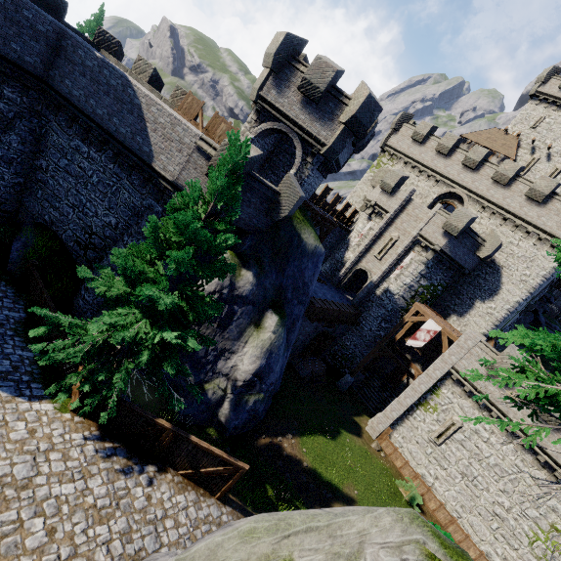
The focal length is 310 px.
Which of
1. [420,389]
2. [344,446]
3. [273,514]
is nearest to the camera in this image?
[273,514]

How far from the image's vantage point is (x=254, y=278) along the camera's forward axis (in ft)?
51.7

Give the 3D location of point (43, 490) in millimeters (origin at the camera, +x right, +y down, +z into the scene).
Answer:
(-5984, 5284, 8107)

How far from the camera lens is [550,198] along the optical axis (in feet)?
80.3

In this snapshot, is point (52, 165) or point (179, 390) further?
point (52, 165)

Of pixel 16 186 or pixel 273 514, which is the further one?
pixel 16 186

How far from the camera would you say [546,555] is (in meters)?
18.0

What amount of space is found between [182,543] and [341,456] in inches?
501

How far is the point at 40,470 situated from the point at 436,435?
22592 mm

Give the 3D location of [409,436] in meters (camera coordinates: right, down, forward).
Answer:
(9.49, 11.38, 22.98)

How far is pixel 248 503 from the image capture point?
13244mm

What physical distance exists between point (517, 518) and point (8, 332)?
28.4 metres

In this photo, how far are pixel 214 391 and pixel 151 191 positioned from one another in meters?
10.4

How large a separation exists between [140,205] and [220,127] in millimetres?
6353

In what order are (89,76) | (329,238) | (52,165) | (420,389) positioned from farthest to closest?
(329,238), (420,389), (52,165), (89,76)

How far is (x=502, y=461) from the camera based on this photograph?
19.7m

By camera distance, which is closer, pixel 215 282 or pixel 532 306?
pixel 215 282

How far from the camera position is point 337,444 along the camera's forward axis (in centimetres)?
2076

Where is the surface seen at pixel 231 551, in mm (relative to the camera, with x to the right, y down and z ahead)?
(-856, 4710, 5552)

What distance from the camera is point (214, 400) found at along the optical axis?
15.6 meters

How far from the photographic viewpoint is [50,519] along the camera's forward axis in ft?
25.4

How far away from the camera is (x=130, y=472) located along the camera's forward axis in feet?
33.3

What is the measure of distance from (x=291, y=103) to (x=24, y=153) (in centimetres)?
1423
